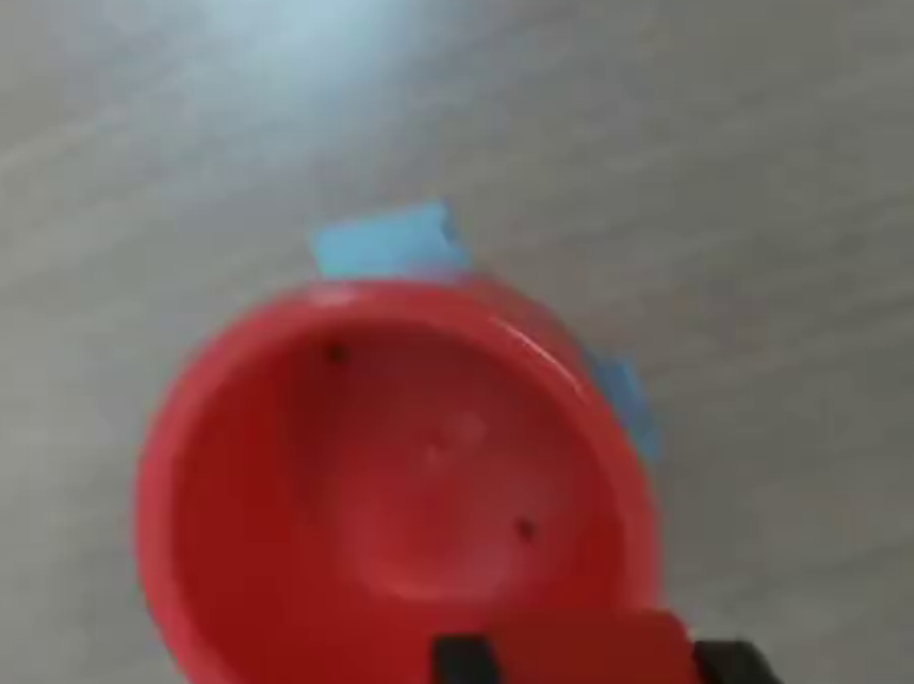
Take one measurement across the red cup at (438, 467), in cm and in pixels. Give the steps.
True span: about 9.5 cm
Opposite edges: (170, 652), (586, 366)
Span in the image = sqrt((586 - 170)^2 + (652 - 366)^2) = 505 px
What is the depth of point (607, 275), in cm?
28.3
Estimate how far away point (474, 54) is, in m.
0.281
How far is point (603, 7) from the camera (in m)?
0.273
